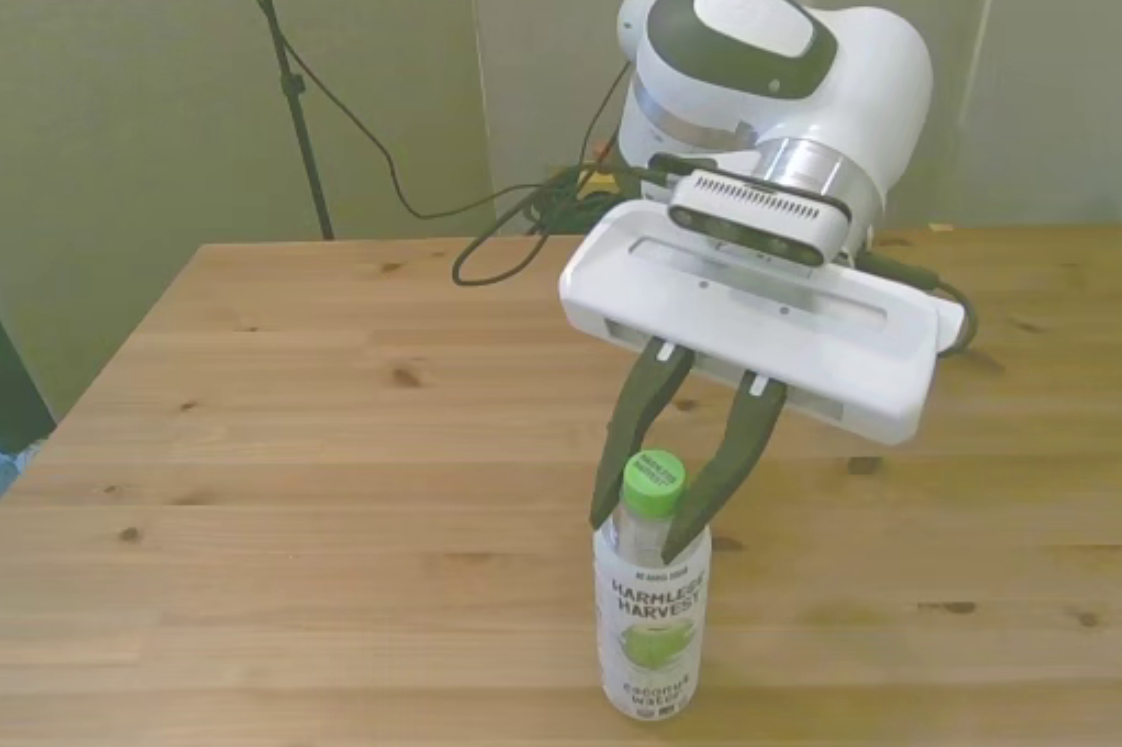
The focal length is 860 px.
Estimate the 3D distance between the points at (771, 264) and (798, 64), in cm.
11.3
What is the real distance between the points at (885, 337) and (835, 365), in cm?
2.9
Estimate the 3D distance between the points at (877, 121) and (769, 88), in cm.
6.2
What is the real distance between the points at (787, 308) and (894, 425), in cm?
7.7
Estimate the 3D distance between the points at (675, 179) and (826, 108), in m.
0.092
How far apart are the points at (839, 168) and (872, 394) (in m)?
0.126
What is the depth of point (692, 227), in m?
0.472
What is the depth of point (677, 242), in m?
0.479
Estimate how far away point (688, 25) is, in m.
0.479
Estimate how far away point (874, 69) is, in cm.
48.8
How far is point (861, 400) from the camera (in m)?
0.402
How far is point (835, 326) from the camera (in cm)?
42.6
